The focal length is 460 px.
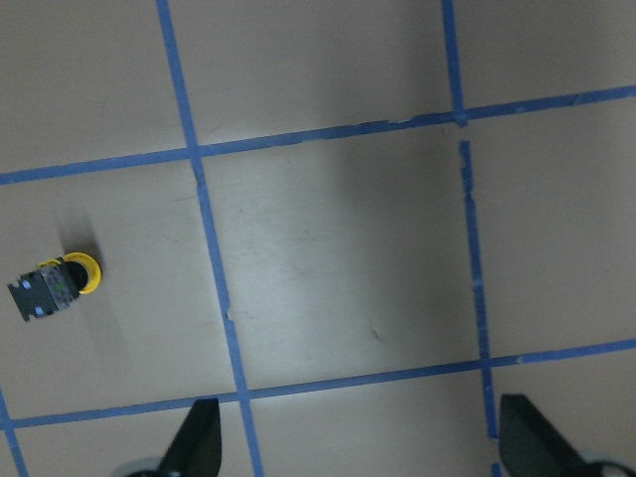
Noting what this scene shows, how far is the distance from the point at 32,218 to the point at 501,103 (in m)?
0.439

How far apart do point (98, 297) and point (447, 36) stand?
398 millimetres

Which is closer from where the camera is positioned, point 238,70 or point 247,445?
point 238,70

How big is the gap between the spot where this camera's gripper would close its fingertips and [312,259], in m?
0.278

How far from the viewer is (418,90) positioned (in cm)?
40.6

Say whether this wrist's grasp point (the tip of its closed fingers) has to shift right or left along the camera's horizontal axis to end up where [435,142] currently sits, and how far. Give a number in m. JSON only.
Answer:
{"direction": "right", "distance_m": 0.091}

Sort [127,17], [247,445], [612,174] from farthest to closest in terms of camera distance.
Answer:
[247,445] → [612,174] → [127,17]

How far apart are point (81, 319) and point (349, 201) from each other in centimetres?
28.1

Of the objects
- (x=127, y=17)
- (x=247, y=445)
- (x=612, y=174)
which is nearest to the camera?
(x=127, y=17)

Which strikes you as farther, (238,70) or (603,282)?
(603,282)

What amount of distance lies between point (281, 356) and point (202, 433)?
1.096 ft

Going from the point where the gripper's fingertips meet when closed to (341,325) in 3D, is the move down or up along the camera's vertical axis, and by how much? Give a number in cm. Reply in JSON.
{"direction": "down", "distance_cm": 2.5}

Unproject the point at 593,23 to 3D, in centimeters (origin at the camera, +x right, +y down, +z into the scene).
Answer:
(23.6, -18.8, 39.6)

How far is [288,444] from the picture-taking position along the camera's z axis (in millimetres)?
471

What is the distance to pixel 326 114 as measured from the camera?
40.9 centimetres

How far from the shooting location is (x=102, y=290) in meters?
0.439

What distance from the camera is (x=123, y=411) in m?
0.463

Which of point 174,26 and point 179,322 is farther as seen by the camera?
point 179,322

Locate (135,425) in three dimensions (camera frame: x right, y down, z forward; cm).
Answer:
(-18.7, 18.8, 46.6)

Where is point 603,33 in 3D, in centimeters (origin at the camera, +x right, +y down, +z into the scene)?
(24.5, -18.0, 39.7)

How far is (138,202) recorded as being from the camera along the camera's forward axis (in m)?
0.423

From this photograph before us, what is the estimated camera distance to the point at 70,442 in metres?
0.469

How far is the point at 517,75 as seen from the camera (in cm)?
40.4

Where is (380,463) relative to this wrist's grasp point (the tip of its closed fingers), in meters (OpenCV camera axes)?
(0.049, 0.173, 0.316)

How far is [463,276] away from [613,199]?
154mm

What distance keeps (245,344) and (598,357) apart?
348 mm

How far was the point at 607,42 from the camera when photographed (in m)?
0.399
